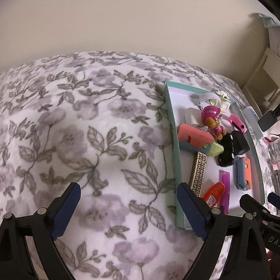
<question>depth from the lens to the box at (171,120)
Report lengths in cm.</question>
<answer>23.4</answer>
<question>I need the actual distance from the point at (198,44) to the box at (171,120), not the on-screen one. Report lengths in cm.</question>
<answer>39.6</answer>
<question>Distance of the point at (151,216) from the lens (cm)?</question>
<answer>16.9</answer>
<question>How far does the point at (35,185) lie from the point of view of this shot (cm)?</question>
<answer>15.6</answer>
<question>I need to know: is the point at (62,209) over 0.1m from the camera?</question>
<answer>Nope.</answer>
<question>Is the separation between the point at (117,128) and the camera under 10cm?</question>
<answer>Nope.</answer>
